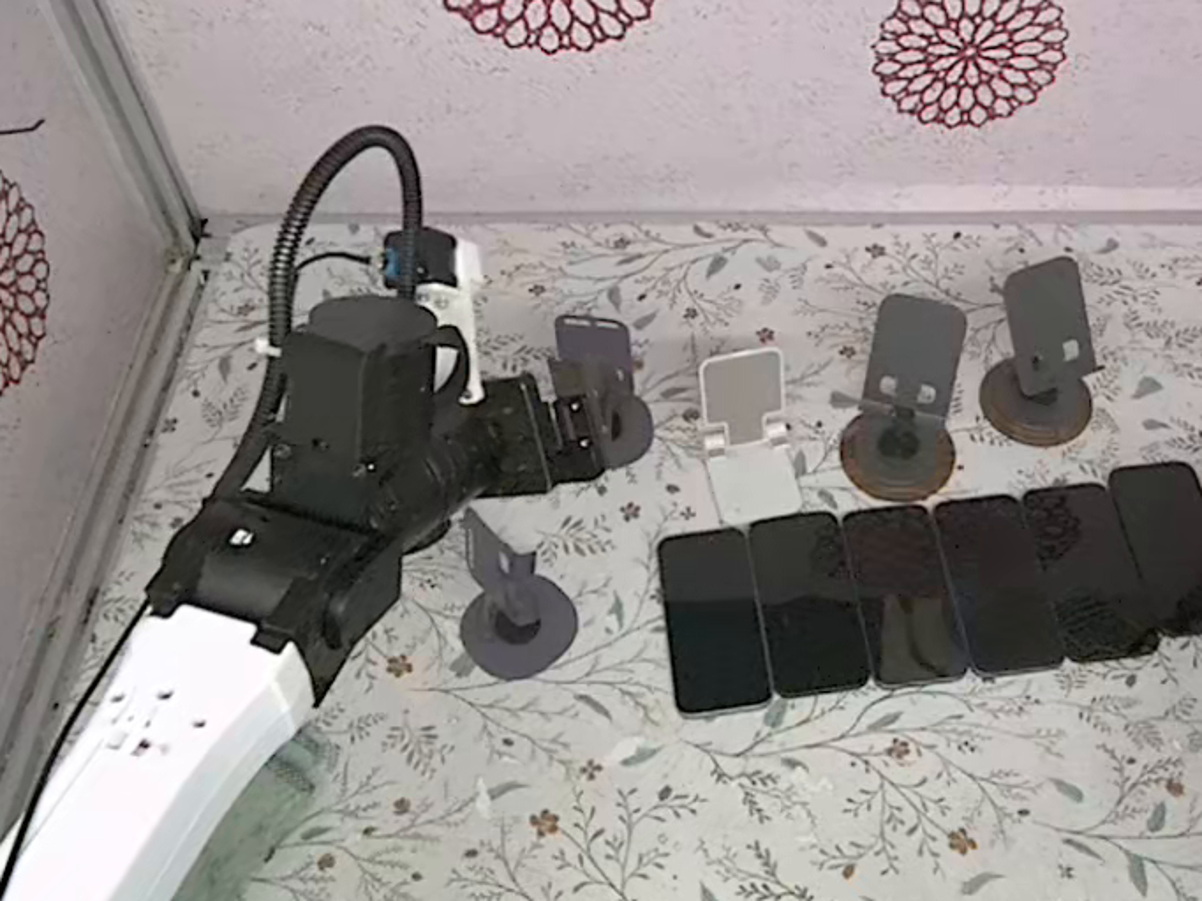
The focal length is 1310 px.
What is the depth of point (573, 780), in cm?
90.0
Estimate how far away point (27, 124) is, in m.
0.90
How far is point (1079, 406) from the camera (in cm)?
109.9
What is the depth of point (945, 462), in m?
1.06
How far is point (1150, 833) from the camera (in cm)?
87.9
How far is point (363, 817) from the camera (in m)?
0.88
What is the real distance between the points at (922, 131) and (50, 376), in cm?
77.3
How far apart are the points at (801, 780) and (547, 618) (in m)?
0.22
